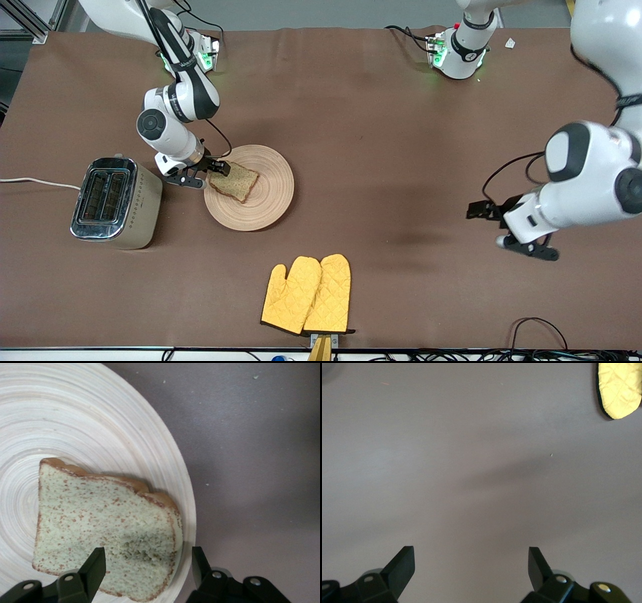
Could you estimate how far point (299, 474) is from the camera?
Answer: 18.3 cm
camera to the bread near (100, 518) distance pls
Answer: 17.0 cm
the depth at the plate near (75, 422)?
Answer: 17.1 cm
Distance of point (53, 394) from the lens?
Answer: 16.2 cm
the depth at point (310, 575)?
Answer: 20.2 cm
